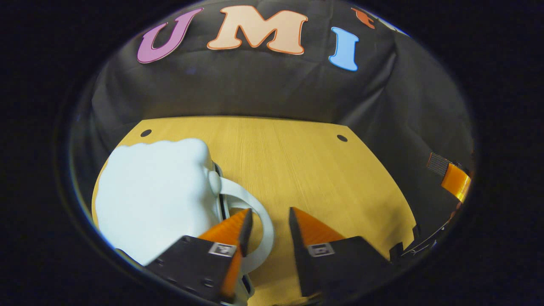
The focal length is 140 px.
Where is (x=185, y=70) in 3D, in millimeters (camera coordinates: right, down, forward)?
(-316, -355, 326)

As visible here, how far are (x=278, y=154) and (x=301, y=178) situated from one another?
114 millimetres

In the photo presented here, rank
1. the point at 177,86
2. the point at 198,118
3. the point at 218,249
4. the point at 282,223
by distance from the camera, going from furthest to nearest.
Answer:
the point at 198,118, the point at 177,86, the point at 282,223, the point at 218,249

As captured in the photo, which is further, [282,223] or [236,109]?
[236,109]

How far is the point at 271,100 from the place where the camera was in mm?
513

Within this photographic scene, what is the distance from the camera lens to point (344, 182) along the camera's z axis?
373 mm

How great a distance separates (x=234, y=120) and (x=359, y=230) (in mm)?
607

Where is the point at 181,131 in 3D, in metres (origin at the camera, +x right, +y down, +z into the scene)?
(-0.341, -0.104, 0.424)

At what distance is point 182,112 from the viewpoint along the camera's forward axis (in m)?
0.473

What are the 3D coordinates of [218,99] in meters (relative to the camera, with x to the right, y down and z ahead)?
(-0.209, -0.252, 0.467)

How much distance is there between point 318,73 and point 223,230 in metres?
0.610

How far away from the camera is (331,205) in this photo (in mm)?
305

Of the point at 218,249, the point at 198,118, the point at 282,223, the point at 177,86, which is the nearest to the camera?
the point at 218,249

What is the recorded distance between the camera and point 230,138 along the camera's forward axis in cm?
43.8

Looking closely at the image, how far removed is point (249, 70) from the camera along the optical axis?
0.392m

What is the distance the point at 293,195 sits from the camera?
313 mm

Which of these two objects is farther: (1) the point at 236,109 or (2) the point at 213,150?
(1) the point at 236,109

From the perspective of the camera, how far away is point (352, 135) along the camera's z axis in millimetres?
635

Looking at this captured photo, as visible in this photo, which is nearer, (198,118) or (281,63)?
(281,63)

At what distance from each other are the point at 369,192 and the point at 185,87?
31.09 inches

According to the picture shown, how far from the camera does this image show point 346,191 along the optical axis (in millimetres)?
345

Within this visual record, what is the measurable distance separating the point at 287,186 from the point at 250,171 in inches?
4.08

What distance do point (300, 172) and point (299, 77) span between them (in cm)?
40.8
